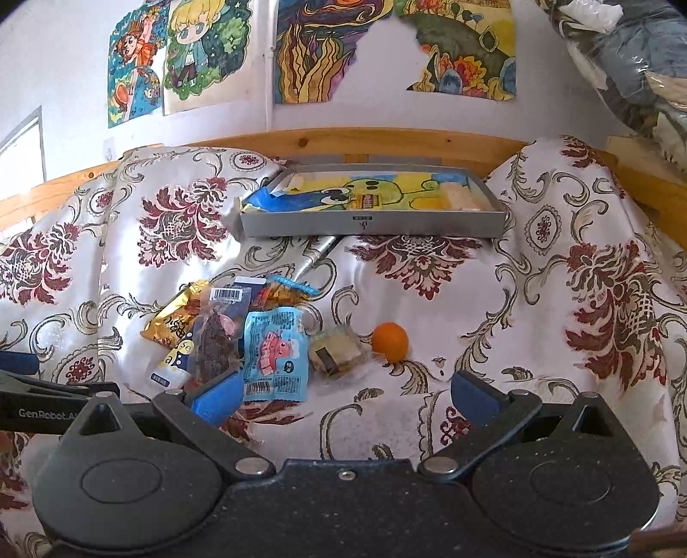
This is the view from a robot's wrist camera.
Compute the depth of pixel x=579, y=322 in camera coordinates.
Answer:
~235 millimetres
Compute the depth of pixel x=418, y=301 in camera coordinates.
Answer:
~326 millimetres
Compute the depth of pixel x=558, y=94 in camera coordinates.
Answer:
~483 millimetres
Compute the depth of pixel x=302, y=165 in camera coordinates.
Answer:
~595 millimetres
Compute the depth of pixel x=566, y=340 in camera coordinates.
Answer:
~230 millimetres
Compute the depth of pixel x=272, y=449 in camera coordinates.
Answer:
~179 millimetres
